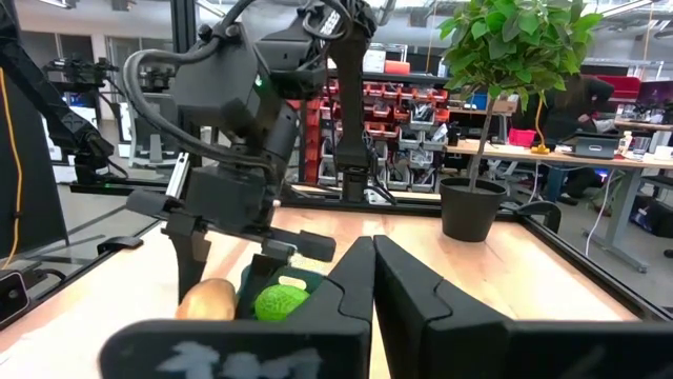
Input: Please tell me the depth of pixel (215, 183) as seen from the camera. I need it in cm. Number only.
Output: 26.3
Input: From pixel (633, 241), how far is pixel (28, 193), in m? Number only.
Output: 4.313
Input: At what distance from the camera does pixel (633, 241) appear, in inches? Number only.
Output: 107.5
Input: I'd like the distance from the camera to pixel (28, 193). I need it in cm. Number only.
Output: 201.6
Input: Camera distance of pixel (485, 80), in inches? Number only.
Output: 20.8
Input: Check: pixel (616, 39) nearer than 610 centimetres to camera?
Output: yes
